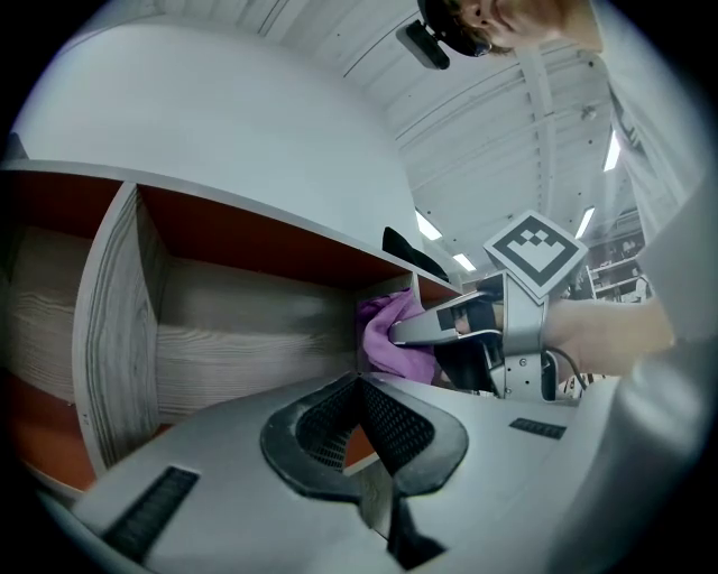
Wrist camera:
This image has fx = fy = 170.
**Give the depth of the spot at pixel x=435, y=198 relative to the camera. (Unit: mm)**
About 2011 mm.

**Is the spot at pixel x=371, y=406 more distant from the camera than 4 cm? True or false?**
True.

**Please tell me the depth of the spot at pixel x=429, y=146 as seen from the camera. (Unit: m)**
About 1.318 m.

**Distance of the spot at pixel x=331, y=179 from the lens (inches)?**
About 14.8 in.

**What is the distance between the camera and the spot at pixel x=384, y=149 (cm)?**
About 66.8 cm.

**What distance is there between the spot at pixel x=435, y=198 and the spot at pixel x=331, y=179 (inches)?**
About 85.3 in.

